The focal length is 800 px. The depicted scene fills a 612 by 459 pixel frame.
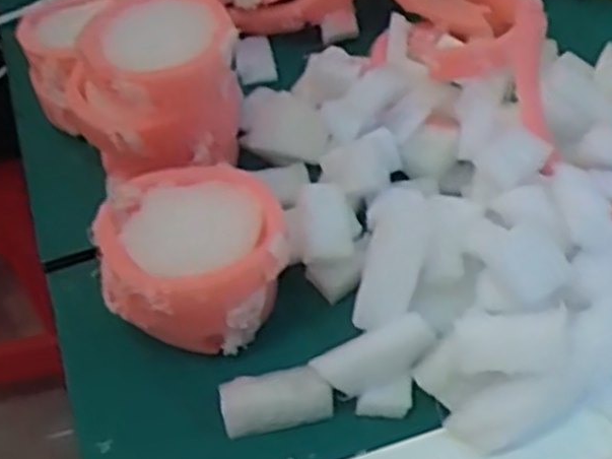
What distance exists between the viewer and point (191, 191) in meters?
0.489

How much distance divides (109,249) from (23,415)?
1010 mm

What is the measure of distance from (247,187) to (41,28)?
259 millimetres

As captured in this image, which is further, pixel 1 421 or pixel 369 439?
pixel 1 421

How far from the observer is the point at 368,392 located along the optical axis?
17.82 inches

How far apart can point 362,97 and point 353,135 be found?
32mm

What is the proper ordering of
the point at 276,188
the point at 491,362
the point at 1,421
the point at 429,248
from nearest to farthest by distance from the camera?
the point at 491,362, the point at 429,248, the point at 276,188, the point at 1,421

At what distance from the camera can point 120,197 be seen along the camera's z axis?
48.0 centimetres

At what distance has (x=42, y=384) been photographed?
133.8 cm

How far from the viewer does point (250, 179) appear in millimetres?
498

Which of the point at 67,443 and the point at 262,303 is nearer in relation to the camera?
the point at 262,303

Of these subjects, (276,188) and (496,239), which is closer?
(496,239)

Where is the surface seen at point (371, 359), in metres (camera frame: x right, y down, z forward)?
(0.037, 0.073, 0.452)

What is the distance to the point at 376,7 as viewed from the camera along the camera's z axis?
0.688 metres

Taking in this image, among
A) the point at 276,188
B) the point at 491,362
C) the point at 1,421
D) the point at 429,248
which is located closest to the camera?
the point at 491,362

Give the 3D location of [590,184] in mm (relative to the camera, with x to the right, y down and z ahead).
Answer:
(174, -28, 486)

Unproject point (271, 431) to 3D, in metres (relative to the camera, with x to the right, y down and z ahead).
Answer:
(-0.020, 0.115, 0.461)

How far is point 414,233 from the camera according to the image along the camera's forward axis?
1.625 feet

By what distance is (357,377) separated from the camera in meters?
0.450

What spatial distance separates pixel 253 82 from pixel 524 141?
239mm

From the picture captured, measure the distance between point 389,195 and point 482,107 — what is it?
10.2 centimetres

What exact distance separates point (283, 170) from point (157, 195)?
10.9 centimetres

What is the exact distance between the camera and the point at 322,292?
51.9 centimetres
